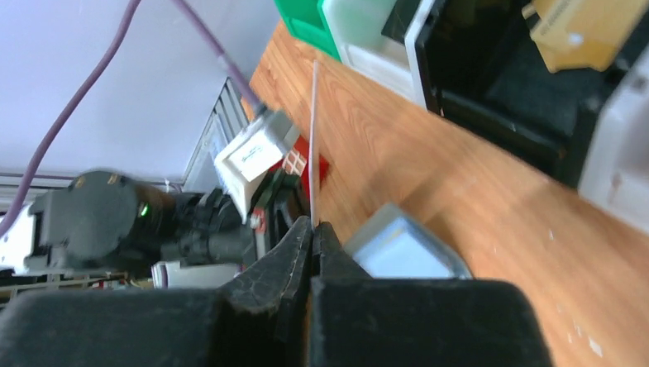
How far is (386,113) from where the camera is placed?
35.4 cm

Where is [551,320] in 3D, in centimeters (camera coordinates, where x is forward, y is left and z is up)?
(23.1, -15.1, -9.1)

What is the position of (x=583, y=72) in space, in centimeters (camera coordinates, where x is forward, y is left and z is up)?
(22.5, -16.8, 7.2)

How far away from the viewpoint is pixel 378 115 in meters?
0.363

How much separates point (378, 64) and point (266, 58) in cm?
29.2

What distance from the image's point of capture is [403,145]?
0.335 metres

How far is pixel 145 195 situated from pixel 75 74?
1.439 feet

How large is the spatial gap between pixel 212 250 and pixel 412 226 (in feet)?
0.516

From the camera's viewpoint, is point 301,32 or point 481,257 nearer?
point 481,257

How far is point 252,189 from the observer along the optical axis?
0.819 ft

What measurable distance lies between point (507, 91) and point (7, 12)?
1.929ft

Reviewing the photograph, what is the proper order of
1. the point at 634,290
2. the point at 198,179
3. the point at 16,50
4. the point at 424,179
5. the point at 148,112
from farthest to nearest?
the point at 198,179 > the point at 148,112 > the point at 16,50 > the point at 424,179 > the point at 634,290

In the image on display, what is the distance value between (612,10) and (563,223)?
5.24 inches

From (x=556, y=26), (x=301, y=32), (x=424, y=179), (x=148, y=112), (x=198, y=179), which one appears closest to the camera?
(x=556, y=26)

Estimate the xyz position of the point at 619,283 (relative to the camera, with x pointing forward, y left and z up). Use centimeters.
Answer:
(20.6, -17.5, -5.9)

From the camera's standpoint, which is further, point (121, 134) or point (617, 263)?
point (121, 134)

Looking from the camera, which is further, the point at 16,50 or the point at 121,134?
the point at 121,134

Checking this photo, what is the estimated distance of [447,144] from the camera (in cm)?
29.9

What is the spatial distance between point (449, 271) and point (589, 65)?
0.168 m

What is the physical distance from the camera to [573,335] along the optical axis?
0.727ft

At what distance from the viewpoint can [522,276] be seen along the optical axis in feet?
0.811

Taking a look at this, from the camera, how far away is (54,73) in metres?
0.525

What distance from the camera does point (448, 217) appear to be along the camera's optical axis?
294 millimetres
